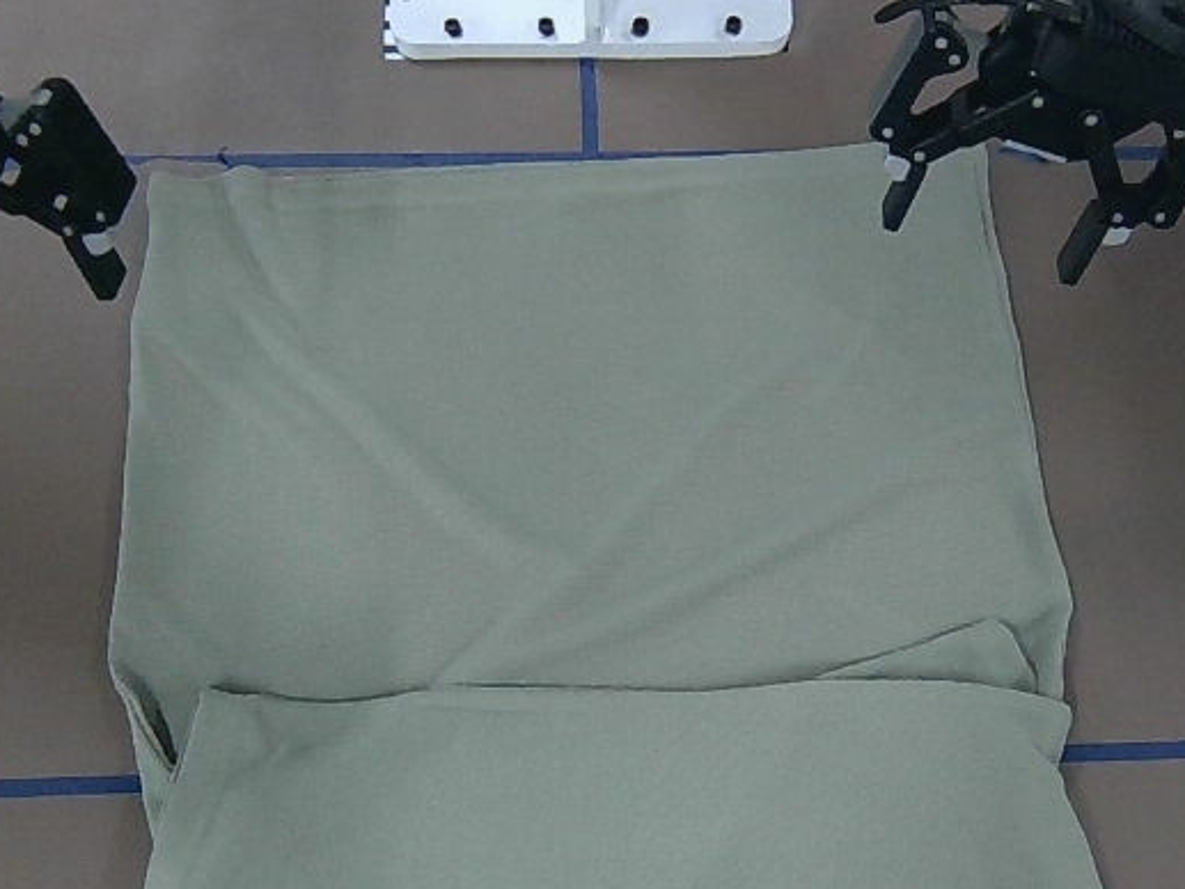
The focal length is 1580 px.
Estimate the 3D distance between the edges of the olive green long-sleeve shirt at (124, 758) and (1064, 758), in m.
0.483
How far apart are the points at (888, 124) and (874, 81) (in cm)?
34.4
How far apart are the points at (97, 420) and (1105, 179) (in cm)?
57.0
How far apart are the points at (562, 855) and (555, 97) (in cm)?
49.7
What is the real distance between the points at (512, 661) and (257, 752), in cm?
13.8
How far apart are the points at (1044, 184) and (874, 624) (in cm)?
32.9
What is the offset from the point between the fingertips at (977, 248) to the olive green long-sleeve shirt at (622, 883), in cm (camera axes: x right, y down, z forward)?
-17.3, 31.4, 3.6
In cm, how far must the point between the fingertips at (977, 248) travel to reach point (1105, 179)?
7.4
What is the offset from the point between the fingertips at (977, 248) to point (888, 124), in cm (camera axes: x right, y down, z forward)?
-5.0, -4.4, -5.8
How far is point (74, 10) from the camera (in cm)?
102.4
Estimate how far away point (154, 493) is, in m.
0.879
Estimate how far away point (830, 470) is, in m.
0.909
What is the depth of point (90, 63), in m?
1.012
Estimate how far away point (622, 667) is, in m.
0.852
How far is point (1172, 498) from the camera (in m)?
0.918
